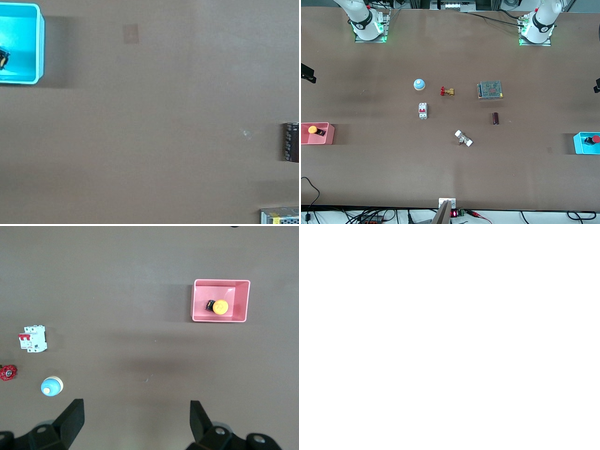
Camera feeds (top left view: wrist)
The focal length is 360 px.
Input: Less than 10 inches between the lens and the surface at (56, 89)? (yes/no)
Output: no
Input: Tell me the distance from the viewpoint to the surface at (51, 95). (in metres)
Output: 0.560 metres
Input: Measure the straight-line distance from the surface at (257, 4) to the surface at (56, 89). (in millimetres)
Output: 344 millimetres
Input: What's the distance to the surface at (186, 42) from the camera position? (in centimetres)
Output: 57.2 centimetres
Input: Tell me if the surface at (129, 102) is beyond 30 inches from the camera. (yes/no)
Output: no
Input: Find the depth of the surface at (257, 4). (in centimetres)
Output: 57.6 centimetres
